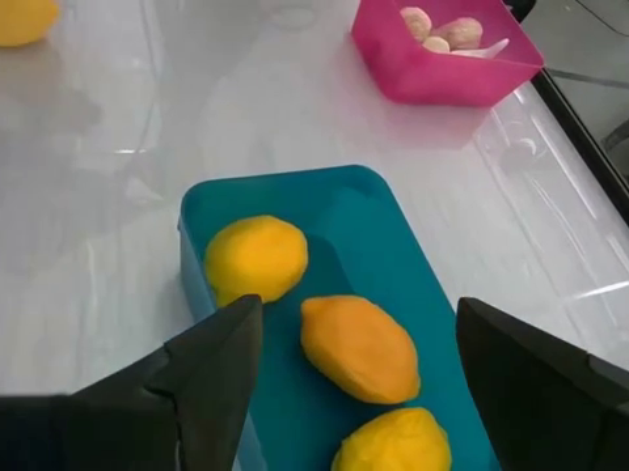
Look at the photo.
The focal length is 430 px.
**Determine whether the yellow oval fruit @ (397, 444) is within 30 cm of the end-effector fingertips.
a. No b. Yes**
b. Yes

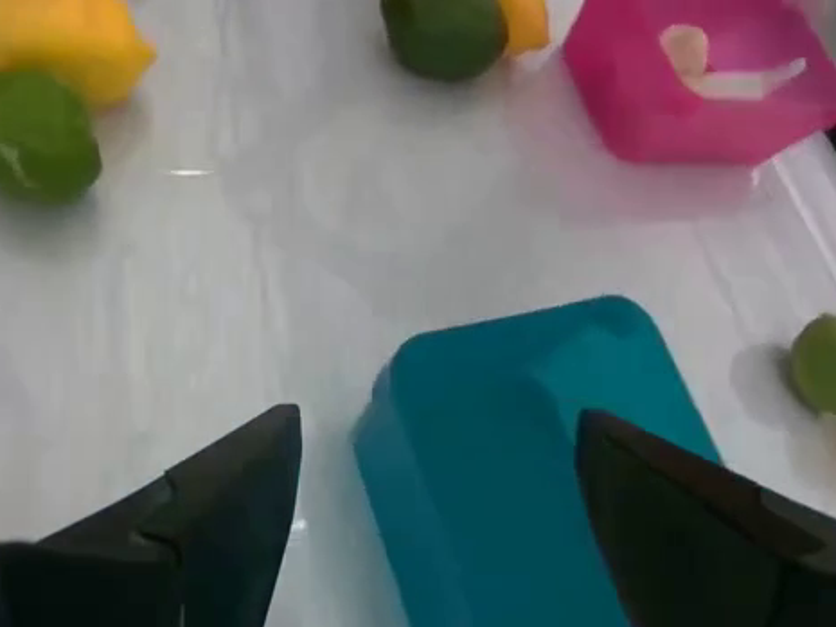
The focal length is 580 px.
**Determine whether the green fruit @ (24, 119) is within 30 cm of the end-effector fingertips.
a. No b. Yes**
b. Yes

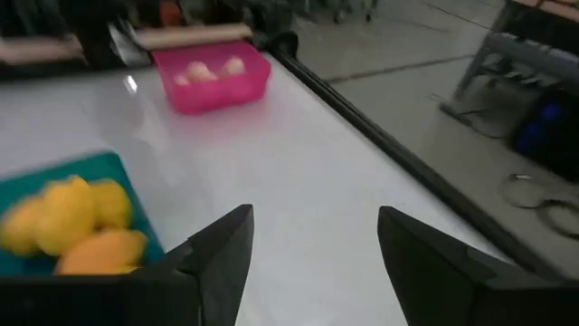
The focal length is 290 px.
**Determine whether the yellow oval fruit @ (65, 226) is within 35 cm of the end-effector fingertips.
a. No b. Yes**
b. Yes

